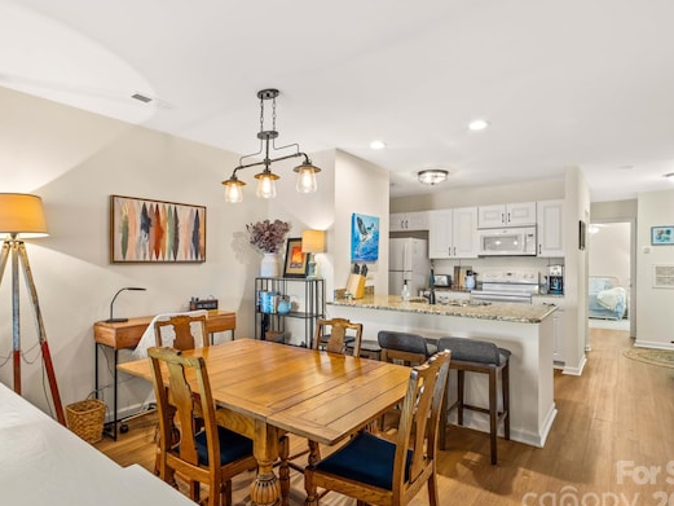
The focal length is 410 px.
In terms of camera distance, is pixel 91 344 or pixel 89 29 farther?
pixel 91 344

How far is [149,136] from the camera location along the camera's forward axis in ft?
11.8

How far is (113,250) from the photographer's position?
333 centimetres

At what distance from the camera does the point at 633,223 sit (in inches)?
269

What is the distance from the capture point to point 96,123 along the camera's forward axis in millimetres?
3254

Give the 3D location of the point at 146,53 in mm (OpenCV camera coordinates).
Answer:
(-1077, -1128, 2318)

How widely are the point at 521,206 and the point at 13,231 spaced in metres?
5.42

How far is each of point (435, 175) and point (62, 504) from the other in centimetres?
472

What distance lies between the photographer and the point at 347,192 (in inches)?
171

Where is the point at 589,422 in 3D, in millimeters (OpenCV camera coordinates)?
(2098, 1410, 3348)

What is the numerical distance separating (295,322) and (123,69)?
112 inches

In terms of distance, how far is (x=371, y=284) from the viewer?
15.6ft

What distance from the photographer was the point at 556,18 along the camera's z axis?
2.00 meters

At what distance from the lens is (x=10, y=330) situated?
279cm

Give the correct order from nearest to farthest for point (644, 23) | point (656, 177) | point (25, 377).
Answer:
1. point (644, 23)
2. point (25, 377)
3. point (656, 177)

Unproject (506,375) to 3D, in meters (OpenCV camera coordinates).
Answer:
(1.21, 0.88, 2.87)

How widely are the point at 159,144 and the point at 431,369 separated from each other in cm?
321

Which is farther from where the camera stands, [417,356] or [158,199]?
[158,199]

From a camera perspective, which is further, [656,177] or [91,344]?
[656,177]

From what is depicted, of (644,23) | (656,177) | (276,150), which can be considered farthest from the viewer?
(656,177)

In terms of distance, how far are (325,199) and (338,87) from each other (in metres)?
1.60

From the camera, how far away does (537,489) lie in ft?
7.75

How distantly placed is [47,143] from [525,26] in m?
3.22
